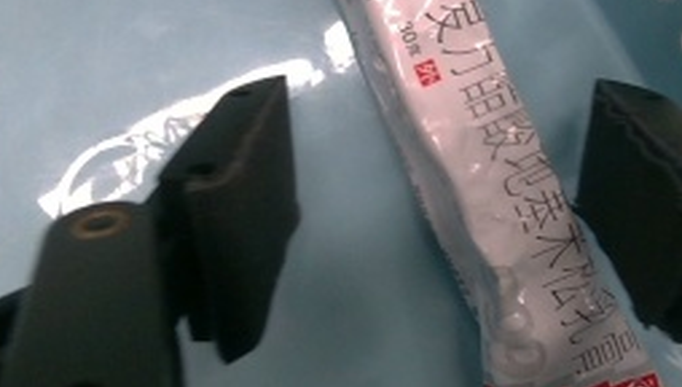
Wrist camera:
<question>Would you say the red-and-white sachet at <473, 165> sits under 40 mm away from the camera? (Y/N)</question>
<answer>N</answer>
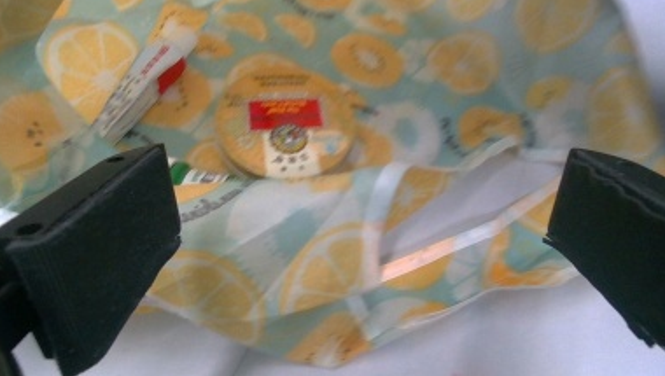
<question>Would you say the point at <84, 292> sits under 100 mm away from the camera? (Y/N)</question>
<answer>Y</answer>
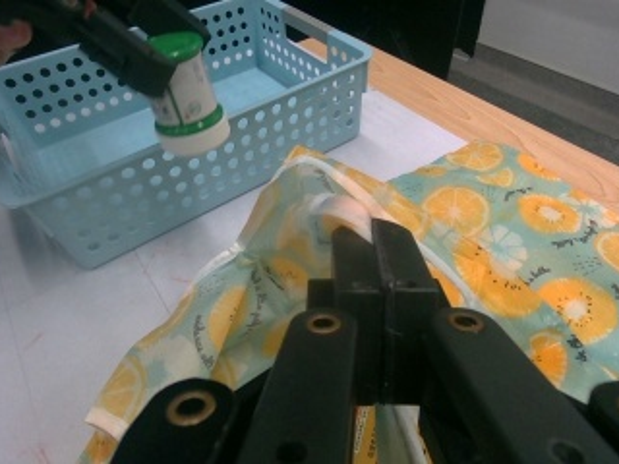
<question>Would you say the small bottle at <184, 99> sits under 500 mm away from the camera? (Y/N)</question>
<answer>Y</answer>
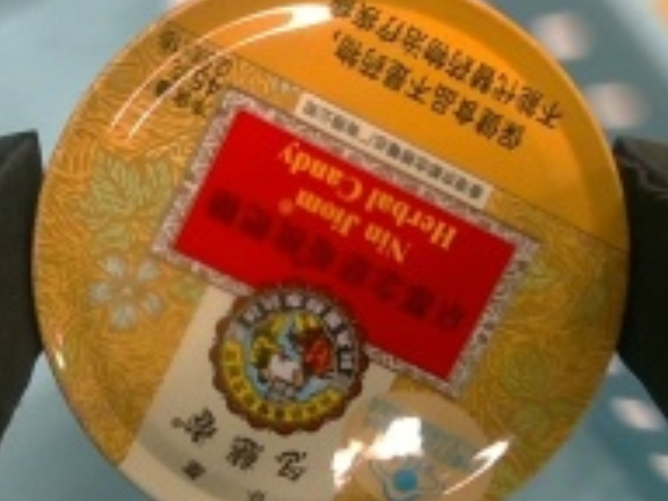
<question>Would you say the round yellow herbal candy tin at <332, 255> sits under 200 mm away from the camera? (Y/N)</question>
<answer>Y</answer>
